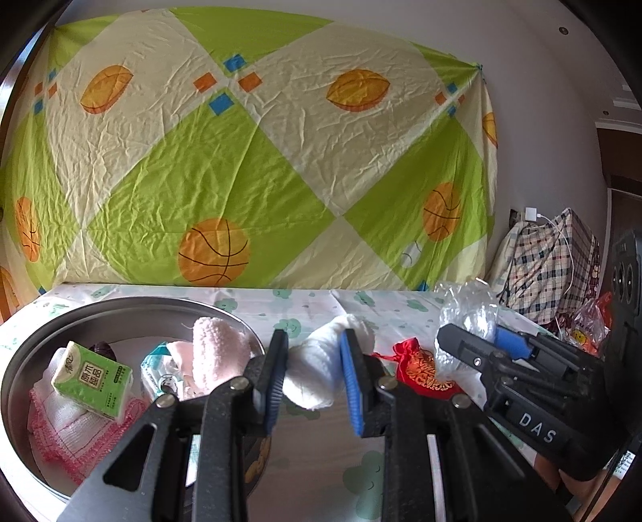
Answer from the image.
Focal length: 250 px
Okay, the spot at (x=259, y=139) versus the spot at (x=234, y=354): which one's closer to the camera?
the spot at (x=234, y=354)
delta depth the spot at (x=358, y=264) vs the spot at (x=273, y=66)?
approximately 210 millimetres
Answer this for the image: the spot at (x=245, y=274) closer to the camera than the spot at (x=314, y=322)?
no
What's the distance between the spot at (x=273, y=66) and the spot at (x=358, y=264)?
approximately 477 millimetres
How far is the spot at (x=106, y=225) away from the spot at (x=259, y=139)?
approximately 356 millimetres
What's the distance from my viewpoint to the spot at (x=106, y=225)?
approximately 359 millimetres
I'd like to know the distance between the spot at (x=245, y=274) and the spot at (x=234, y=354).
approximately 317 millimetres
